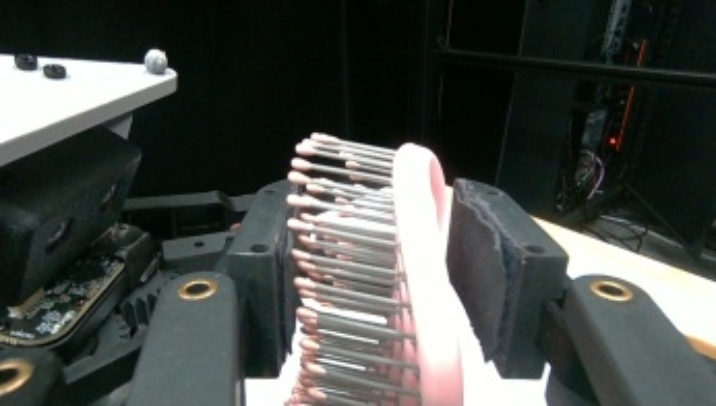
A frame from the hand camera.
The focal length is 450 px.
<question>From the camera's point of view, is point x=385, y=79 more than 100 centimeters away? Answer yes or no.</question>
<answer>yes</answer>
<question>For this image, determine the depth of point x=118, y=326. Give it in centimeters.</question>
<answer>12.6 centimeters</answer>
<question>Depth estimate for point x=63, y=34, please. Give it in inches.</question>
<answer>35.9 inches</answer>
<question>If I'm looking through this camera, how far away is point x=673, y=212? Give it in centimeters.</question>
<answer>154.7 centimeters</answer>
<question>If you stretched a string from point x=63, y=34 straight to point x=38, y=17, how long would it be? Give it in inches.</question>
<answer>1.9 inches</answer>
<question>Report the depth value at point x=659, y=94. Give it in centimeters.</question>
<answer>167.4 centimeters</answer>
